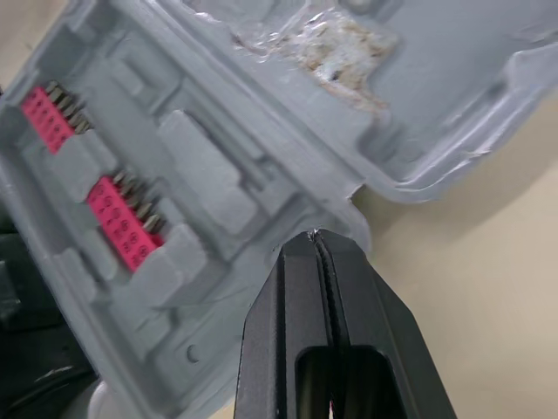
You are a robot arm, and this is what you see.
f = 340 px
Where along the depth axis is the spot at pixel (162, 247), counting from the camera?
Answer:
14.0 centimeters.
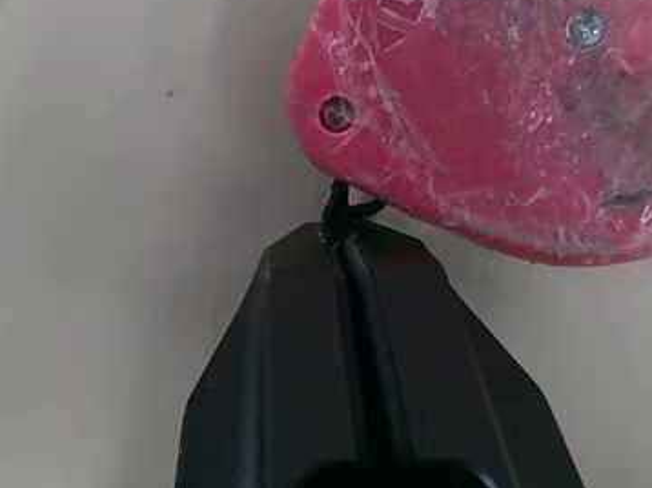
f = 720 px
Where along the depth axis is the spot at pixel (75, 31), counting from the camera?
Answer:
10.0 centimeters.
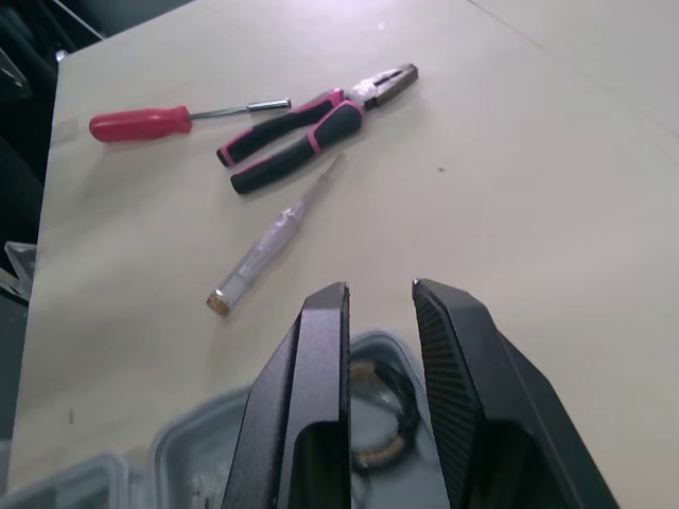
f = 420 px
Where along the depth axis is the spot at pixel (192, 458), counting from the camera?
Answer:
19.3 centimeters.
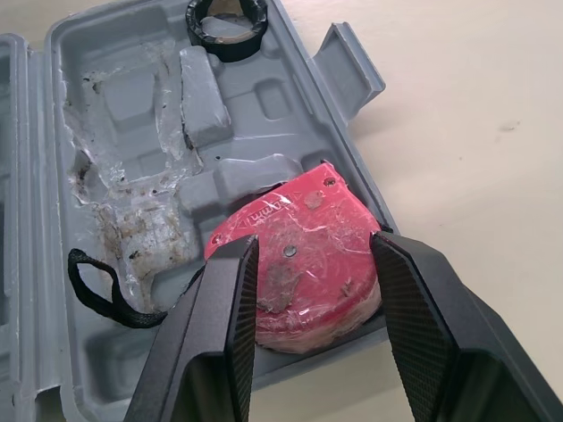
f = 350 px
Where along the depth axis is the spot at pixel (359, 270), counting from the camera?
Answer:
11.3 centimeters.
